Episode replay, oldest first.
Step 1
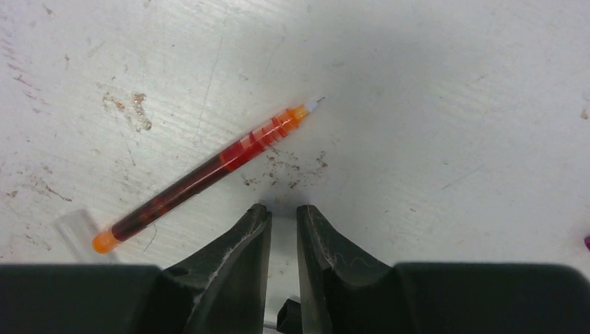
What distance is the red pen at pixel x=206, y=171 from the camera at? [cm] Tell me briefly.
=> Approximately 13.4 cm.
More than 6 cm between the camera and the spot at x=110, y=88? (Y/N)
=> Y
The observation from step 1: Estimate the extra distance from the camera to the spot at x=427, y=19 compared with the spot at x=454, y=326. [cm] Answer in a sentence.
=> Depth difference is 9.1 cm.
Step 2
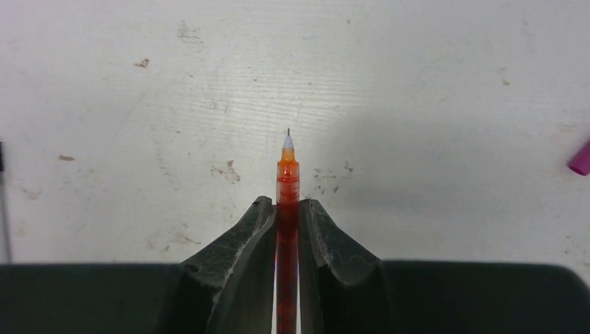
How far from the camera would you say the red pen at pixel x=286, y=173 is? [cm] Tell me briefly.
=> Approximately 14.5 cm.
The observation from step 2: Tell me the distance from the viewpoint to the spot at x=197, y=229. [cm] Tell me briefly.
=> Approximately 24.5 cm.
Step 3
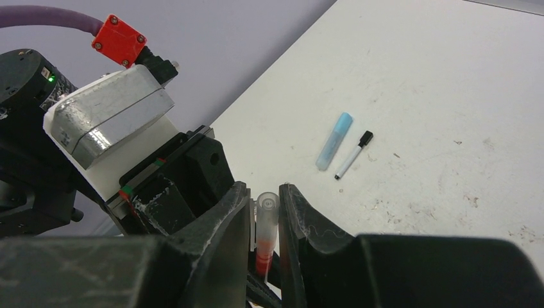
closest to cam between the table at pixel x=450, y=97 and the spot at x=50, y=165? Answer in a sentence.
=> It looks like the spot at x=50, y=165 is nearer.
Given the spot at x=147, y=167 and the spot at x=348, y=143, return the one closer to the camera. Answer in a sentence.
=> The spot at x=147, y=167 is the nearer one.
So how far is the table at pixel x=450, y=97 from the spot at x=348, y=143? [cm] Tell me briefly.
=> 18.7 cm or so.
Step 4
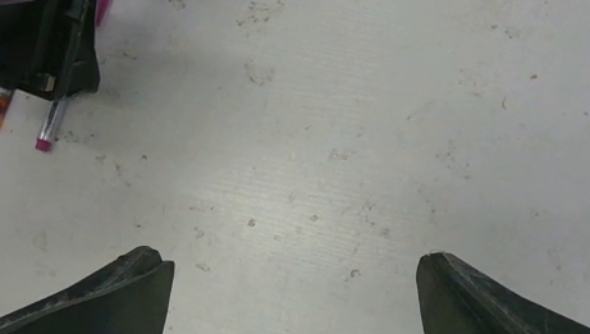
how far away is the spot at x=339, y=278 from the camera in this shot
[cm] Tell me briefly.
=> 36.6 cm from the camera.
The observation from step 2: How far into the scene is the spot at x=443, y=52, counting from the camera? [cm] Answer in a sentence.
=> The spot at x=443, y=52 sits about 21.3 cm away.
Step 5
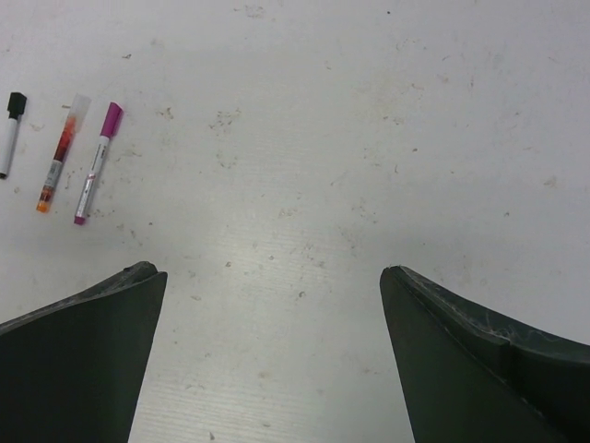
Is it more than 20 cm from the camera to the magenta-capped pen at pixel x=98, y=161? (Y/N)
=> Y
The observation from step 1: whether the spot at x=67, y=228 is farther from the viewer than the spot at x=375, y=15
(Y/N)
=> Y
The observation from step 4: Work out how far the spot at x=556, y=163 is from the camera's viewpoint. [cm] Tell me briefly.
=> Approximately 36.8 cm.
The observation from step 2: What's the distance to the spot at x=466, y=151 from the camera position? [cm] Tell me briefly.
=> 21.7 cm from the camera.
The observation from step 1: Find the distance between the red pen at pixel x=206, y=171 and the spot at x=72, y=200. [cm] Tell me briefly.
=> ~6.9 cm
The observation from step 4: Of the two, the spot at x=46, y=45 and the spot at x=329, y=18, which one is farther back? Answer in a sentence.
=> The spot at x=329, y=18 is farther.
